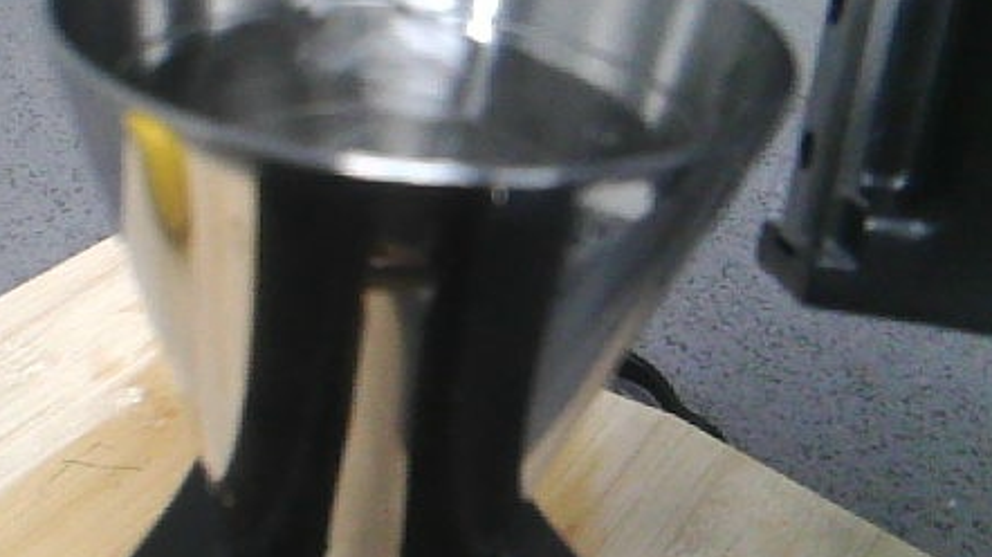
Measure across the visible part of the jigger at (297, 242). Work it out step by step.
Physical size: about 3.7 cm
Endpoints: (74, 103), (573, 415)
Apparent size = sqrt((573 - 74)^2 + (415 - 103)^2) = 589 px
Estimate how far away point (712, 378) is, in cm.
36.8
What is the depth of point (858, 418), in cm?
35.8
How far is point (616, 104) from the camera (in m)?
0.099
